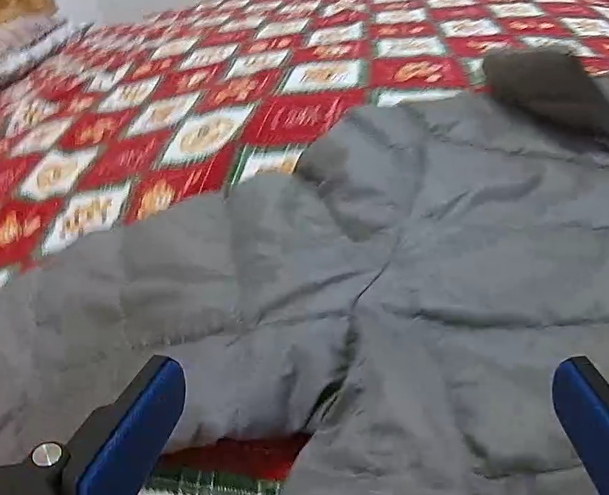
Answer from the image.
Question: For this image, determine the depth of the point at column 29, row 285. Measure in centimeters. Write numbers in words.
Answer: twenty-four centimetres

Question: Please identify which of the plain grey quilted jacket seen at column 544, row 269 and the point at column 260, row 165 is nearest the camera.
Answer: the plain grey quilted jacket seen at column 544, row 269

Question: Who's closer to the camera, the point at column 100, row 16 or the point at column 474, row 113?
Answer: the point at column 474, row 113

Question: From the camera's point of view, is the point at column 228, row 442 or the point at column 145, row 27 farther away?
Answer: the point at column 145, row 27

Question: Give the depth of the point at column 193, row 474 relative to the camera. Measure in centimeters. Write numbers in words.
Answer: sixteen centimetres

